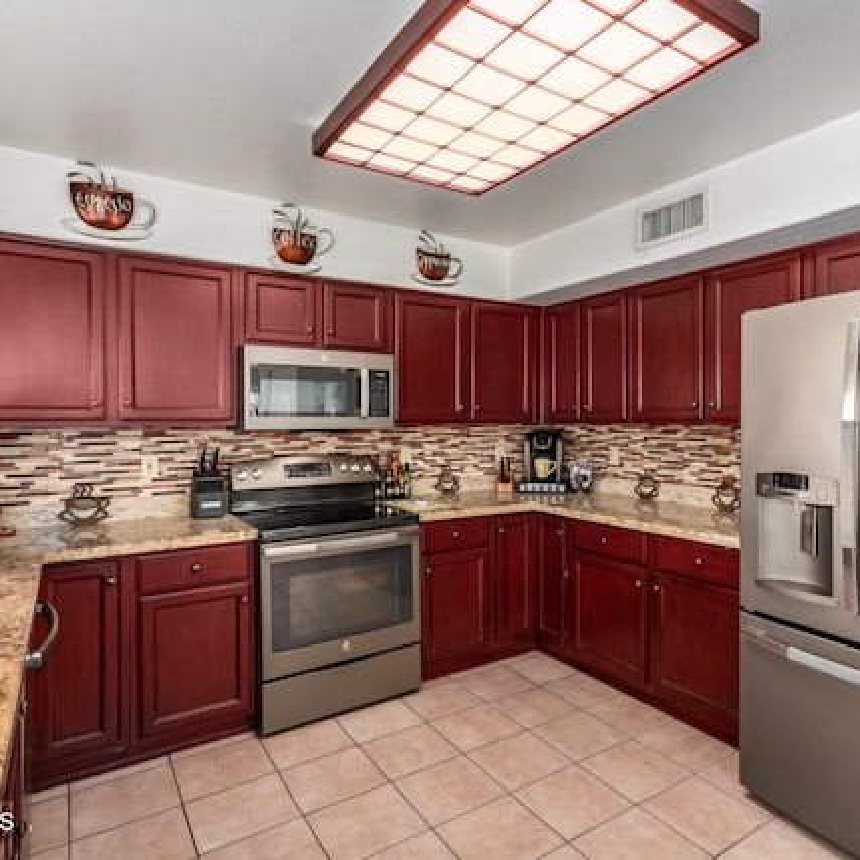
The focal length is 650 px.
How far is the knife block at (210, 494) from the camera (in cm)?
301.2
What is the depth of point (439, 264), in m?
3.659
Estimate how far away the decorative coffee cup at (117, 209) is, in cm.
265.5
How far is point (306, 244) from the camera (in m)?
3.139
